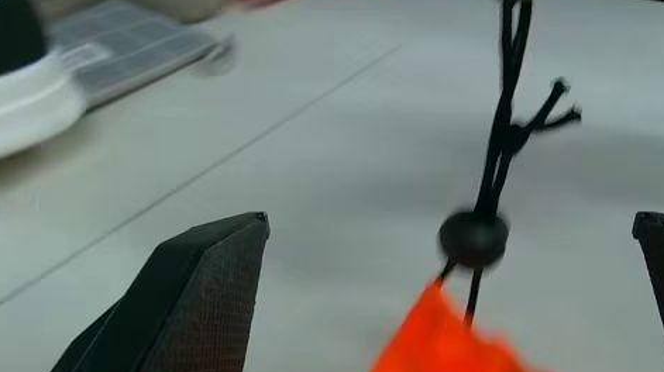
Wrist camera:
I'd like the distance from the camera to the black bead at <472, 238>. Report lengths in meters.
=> The camera is 0.134 meters from the black bead at <472, 238>.
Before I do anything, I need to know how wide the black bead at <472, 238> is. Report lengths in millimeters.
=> Best guess: 17 millimeters.
